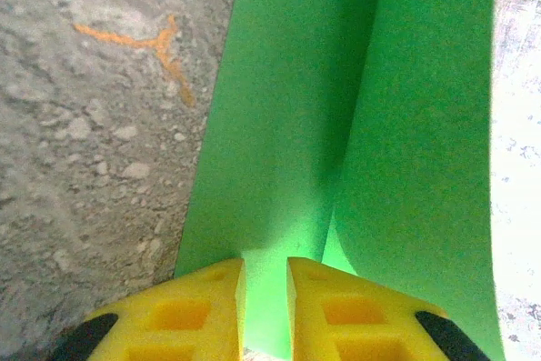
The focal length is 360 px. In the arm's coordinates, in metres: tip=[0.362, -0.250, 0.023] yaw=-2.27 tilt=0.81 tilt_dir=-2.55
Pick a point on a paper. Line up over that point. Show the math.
Paper: at (364, 106)
Spot straight below the gripper: (253, 268)
Error right in the picture ≈ 0.040 m
Error up in the picture ≈ 0.033 m
Picture right, in the arm's axes = (cos(yaw), sin(yaw)) = (cos(-2.27), sin(-2.27)) = (-0.644, -0.765)
Picture up, in the arm's axes = (-sin(yaw), cos(yaw)) = (0.765, -0.644)
Move = error right × picture right + error up × picture up = 0.040 × (-0.644, -0.765) + 0.033 × (0.765, -0.644) = (-0.001, -0.052) m
Goal = tip + move = (0.362, -0.250) + (-0.001, -0.052) = (0.361, -0.302) m
Length of the move = √((-0.001)² + (-0.052)²) = 0.052 m
Lined up before the move (within 0.02 m)? 0.052 ≥ 0.02, so no
